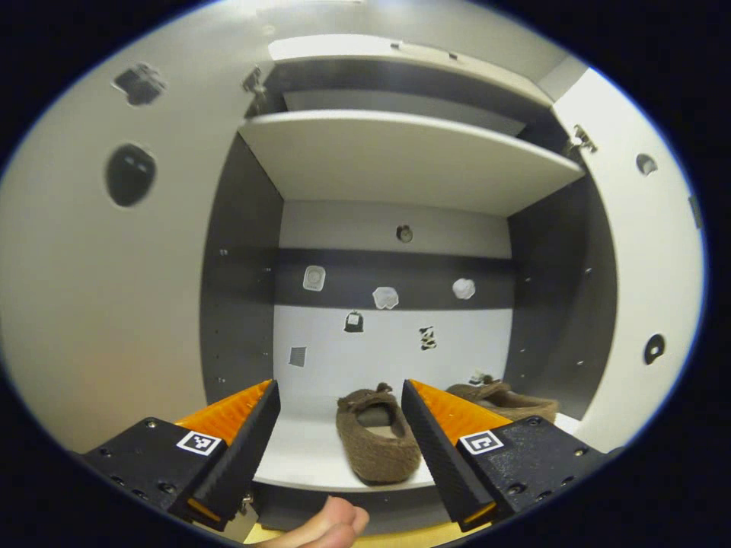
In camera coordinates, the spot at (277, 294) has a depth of 41.8 cm.
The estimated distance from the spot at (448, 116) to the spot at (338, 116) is 27.4 cm.
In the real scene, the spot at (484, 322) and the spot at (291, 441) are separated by 41.1 cm, point to point.
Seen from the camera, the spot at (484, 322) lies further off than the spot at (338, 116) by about 21.8 cm.
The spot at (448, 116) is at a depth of 35.2 cm.
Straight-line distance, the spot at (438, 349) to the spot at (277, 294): 32.4 cm.
